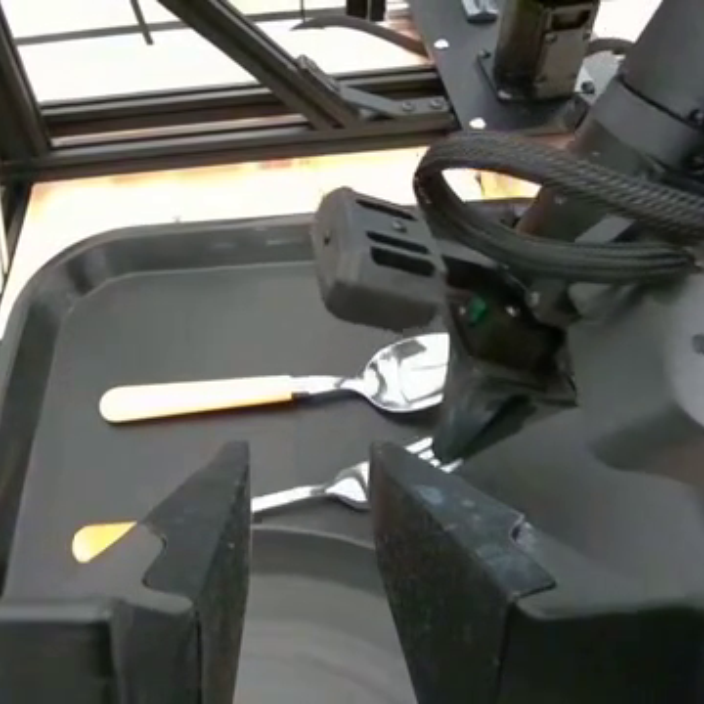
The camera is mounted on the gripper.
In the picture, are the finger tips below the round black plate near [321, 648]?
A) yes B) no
B) no
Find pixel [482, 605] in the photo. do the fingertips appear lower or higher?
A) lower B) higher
B) higher
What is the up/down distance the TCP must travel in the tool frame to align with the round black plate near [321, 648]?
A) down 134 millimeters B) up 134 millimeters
A) down 134 millimeters
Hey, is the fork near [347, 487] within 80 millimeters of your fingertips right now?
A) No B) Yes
A) No
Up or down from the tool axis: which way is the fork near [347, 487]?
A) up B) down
B) down
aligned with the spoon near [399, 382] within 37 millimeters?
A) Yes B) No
B) No
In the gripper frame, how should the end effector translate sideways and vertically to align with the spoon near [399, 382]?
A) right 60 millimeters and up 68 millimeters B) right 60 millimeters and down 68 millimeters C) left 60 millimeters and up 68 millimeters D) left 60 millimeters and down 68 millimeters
B) right 60 millimeters and down 68 millimeters
